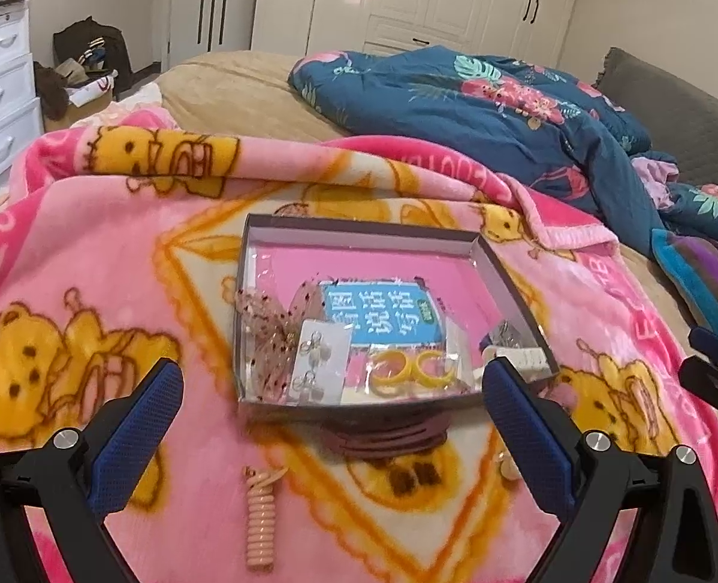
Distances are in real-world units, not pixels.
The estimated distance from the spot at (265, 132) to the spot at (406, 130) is 28.7 centimeters.
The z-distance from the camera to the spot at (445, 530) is 23.0 centimeters.
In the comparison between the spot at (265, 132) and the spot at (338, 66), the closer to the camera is the spot at (265, 132).
